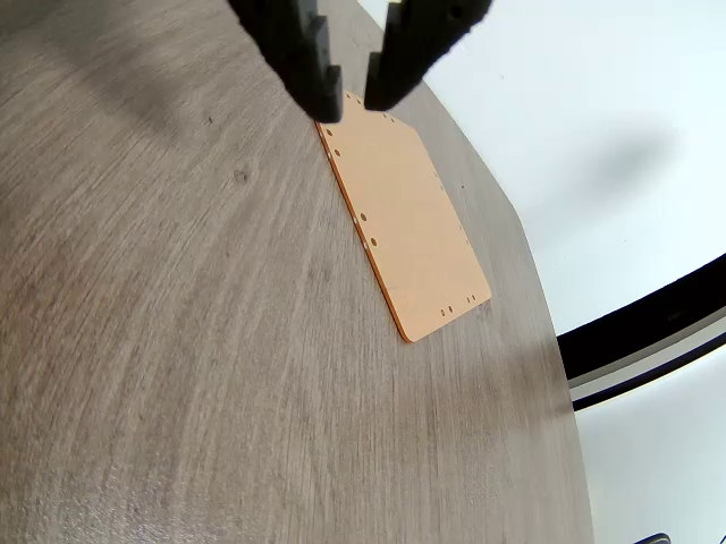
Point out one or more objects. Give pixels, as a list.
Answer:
- board (414,220)

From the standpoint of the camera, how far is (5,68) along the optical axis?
114mm
